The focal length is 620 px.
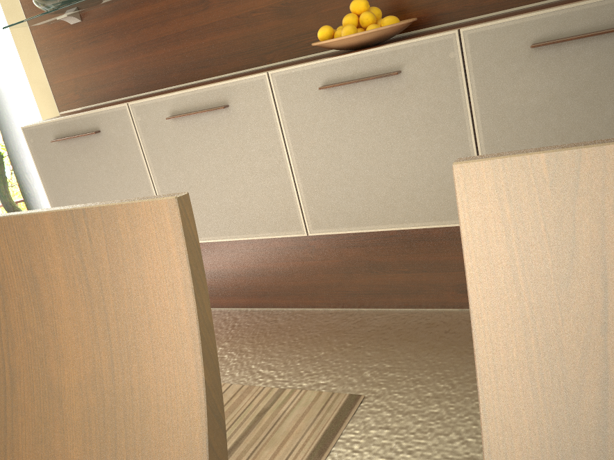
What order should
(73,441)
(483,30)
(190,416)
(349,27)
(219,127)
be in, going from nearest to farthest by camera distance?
(190,416) < (73,441) < (483,30) < (349,27) < (219,127)

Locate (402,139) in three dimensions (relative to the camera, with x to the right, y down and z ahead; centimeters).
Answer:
(29, -27, 185)

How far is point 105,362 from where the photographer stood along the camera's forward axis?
1.88ft

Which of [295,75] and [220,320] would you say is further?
[220,320]

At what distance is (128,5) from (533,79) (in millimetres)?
1681

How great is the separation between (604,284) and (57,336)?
1.60 ft

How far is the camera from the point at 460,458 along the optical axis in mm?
1602

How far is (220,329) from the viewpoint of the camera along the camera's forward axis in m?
2.71

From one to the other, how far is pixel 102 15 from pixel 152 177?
80 cm

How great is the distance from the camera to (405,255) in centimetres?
239

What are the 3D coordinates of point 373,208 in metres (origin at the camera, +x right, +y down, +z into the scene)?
(0.21, -0.07, 1.98)

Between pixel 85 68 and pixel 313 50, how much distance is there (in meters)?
1.13

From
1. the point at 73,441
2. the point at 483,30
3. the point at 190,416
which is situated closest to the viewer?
the point at 190,416

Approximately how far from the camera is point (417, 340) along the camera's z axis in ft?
7.30

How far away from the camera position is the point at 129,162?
2371 mm

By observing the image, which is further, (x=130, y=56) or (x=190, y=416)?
(x=130, y=56)

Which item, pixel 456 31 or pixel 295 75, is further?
pixel 295 75

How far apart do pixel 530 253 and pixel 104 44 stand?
2610 mm

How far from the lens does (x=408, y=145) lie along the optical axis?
1.85 m

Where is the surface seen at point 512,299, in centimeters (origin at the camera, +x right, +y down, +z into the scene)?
(13, 4, 39)

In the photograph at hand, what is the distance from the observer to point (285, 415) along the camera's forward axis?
1.96 meters

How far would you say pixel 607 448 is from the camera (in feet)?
1.23

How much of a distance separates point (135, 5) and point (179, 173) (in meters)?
0.77
